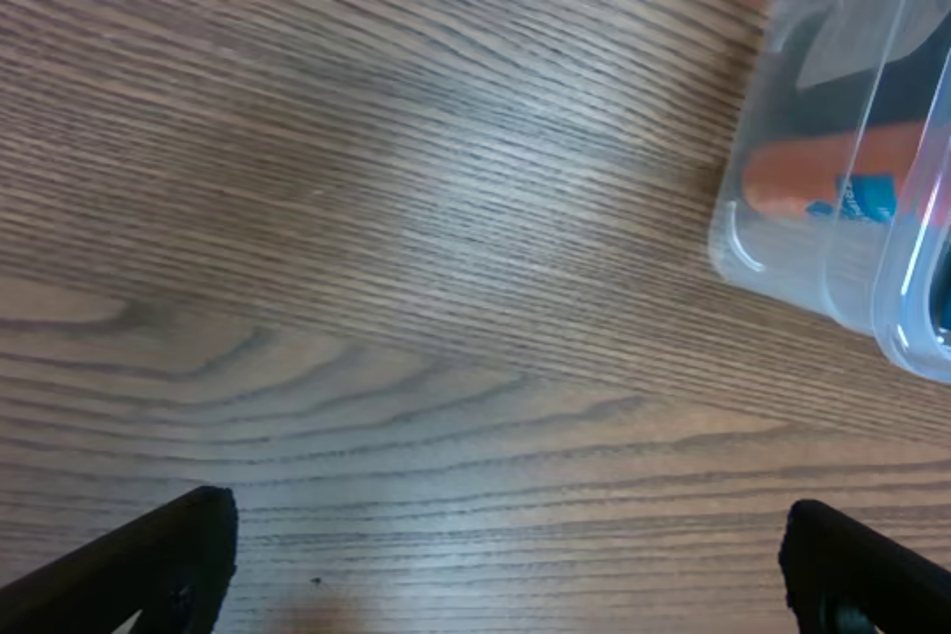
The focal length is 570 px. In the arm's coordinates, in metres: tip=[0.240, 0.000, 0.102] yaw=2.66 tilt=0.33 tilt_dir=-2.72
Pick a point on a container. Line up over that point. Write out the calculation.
Container: at (840, 256)
Spot straight below the gripper: (439, 351)
Error right in the image ≈ 0.095 m
Error up in the image ≈ 0.041 m
Image right, in the arm's axes = (cos(yaw), sin(yaw)) = (cos(2.66), sin(2.66)) = (-0.886, 0.463)
Image up, in the arm's axes = (-sin(yaw), cos(yaw)) = (-0.463, -0.886)
Move = error right · image right + error up · image up = 0.095 · (-0.886, 0.463) + 0.041 · (-0.463, -0.886) = (-0.103, 0.008) m
Target = tip + move = (0.240, 0.000) + (-0.103, 0.008) = (0.137, 0.008) m
Length of the move = √((-0.103)² + 0.008²) = 0.103 m
Lined up before the move (within 0.02 m)? 0.103 ≥ 0.02, so no
